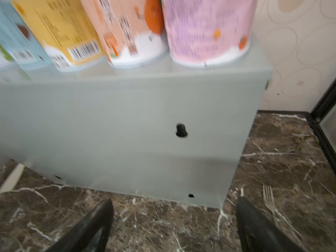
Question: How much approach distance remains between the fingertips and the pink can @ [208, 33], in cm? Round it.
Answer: 5 centimetres along the approach axis.

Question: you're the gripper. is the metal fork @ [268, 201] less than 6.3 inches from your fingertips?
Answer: no

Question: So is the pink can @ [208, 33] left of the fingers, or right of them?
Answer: Pretty sure it's right.

